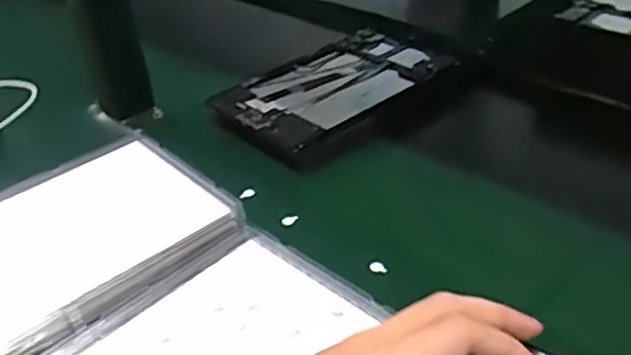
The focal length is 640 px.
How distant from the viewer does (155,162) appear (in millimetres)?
593

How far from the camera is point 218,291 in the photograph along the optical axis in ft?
1.429

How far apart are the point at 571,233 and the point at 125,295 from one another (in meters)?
0.333

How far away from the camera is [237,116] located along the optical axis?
62.4 centimetres

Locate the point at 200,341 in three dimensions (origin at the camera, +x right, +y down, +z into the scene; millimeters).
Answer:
(-72, 103, 404)

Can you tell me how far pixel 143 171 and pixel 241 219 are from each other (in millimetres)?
147

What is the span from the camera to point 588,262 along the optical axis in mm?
472

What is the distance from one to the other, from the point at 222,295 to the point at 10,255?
22.1cm

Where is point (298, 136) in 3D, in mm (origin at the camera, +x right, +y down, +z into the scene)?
(-16, -38, 589)

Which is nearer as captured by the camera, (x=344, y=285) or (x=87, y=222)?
(x=344, y=285)

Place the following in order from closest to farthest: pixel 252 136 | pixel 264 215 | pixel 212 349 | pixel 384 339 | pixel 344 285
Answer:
1. pixel 384 339
2. pixel 212 349
3. pixel 344 285
4. pixel 264 215
5. pixel 252 136

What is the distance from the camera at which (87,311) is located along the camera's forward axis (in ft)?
1.379

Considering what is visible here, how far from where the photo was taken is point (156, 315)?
0.421m

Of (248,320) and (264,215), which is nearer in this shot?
(248,320)

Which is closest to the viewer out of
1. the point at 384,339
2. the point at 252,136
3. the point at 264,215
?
the point at 384,339

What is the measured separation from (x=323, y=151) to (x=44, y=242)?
0.256 meters

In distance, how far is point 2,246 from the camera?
535 millimetres

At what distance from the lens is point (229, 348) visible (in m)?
0.401

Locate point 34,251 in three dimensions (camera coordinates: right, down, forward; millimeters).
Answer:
(-240, 63, 552)

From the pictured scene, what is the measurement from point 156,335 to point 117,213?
20.8 cm

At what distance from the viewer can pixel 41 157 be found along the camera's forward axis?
2.119 ft

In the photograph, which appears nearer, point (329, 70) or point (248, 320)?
point (248, 320)

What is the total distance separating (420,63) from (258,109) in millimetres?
191
